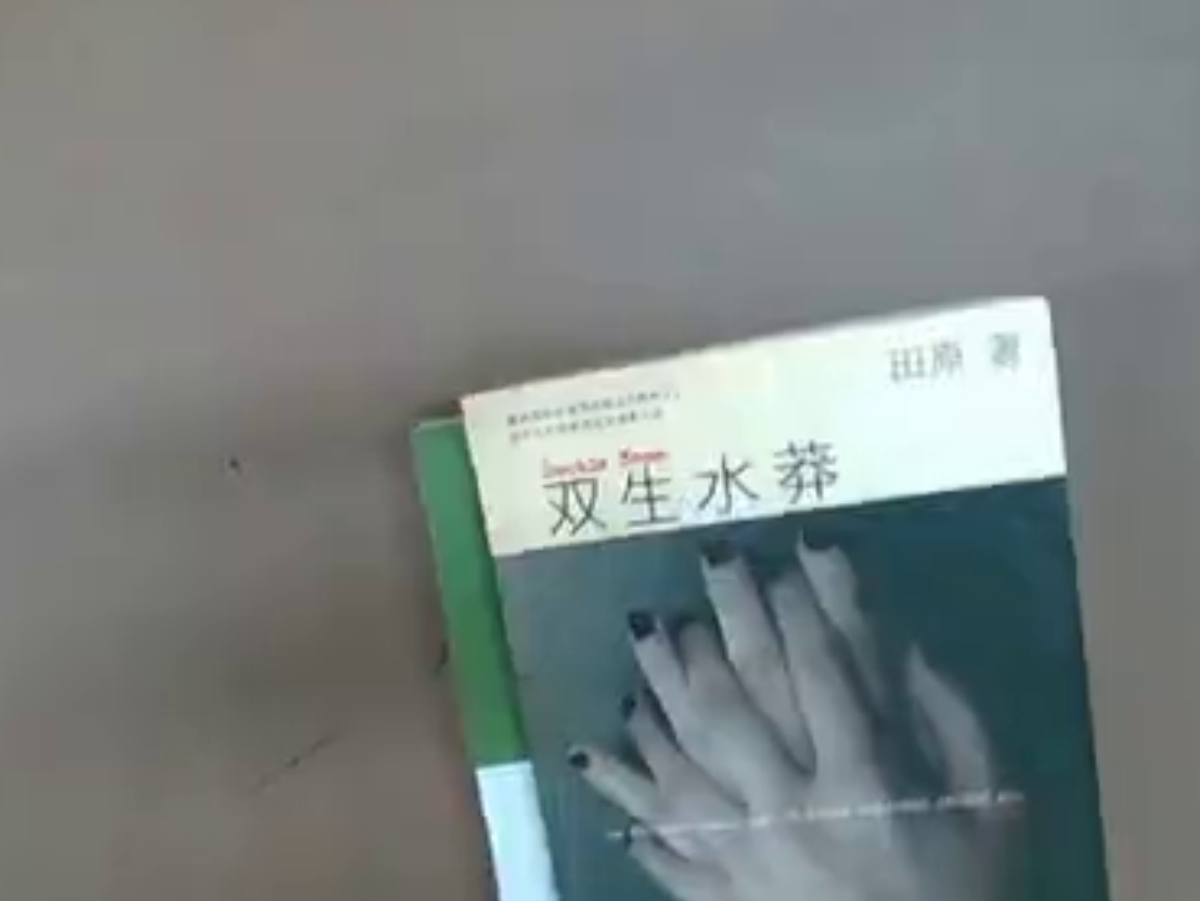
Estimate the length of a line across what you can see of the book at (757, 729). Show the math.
Physical size ≈ 18.3 cm
Endpoints: (477, 765), (1084, 689)
Size in the image = √((1084 − 477)² + (765 − 689)²) = 612 px
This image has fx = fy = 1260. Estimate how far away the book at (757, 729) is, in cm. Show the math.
Depth = focal length × physical size ÷ size in the image = 1260 × 18.3 ÷ 612 = 37.7 cm
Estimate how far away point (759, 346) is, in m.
0.36
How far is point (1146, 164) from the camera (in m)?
0.39
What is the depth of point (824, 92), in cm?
40.0
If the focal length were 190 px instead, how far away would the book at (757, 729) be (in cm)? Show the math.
Depth = focal length × physical size ÷ size in the image = 190 × 18.3 ÷ 612 = 5.7 cm
